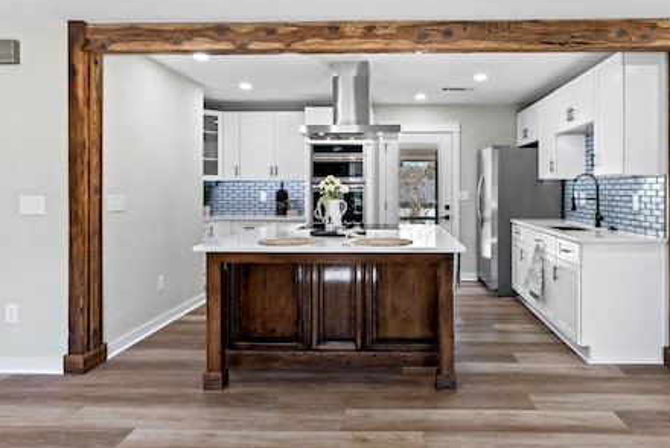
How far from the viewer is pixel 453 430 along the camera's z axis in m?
2.75

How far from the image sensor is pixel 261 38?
143 inches

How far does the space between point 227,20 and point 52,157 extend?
1451 mm

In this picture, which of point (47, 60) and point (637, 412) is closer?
point (637, 412)

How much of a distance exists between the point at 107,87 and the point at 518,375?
3.42 metres

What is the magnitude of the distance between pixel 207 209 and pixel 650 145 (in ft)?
16.3

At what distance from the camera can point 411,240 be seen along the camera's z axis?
143 inches

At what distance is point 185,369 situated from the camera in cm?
386

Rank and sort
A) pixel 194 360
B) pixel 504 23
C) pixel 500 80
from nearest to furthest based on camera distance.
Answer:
1. pixel 504 23
2. pixel 194 360
3. pixel 500 80

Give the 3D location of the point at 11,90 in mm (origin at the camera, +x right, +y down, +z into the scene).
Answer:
(-2098, -877, 3833)

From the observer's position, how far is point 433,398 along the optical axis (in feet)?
10.5

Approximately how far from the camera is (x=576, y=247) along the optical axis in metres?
3.81

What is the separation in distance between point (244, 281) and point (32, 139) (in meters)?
1.66

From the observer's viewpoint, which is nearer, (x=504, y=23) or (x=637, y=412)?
(x=637, y=412)

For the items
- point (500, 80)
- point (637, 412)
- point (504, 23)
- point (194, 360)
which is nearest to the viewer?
point (637, 412)

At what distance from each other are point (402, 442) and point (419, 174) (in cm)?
446

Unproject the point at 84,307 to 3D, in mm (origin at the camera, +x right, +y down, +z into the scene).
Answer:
(-1610, 531, 3840)

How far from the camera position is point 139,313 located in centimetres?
465

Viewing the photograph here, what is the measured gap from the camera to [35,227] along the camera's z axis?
3861 mm

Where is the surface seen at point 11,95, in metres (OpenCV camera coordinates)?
(-2.10, -0.85, 3.83)

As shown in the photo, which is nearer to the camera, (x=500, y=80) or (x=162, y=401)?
(x=162, y=401)

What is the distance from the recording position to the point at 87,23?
3734mm

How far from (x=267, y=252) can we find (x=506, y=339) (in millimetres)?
2149
